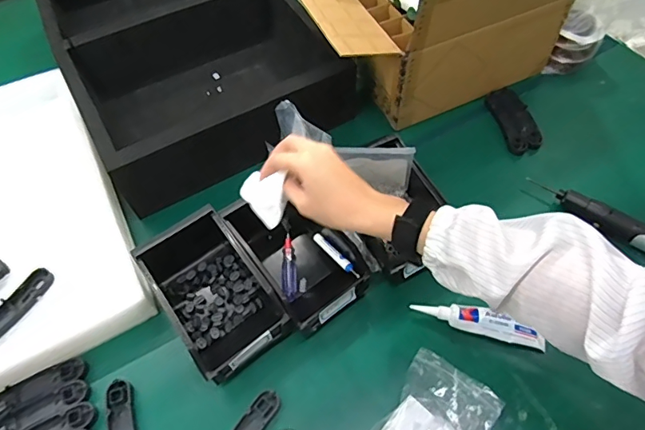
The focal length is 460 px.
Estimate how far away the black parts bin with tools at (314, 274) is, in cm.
57.1
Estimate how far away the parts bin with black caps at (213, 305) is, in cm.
54.1
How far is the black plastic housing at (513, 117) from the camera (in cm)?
74.4
